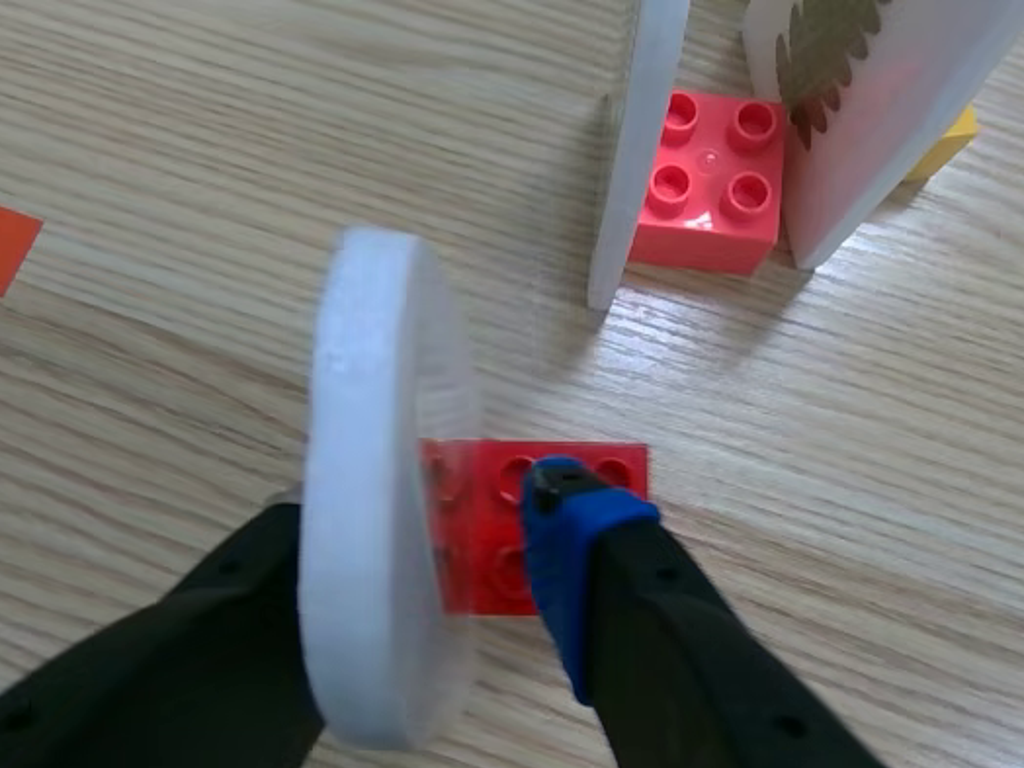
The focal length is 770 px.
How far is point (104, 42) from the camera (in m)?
0.183
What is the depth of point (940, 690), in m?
0.167
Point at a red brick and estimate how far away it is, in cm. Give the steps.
Pixel: (712, 180)
Edges: (699, 271), (721, 96)
Span in the image = √((721 - 699)² + (271 - 96)²) = 176 px
Physical span ≈ 3.7 cm
Distance from the camera = focal length × physical span / span in the image = 770 × 3.7 / 176 = 16.2 cm
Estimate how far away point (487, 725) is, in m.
0.164
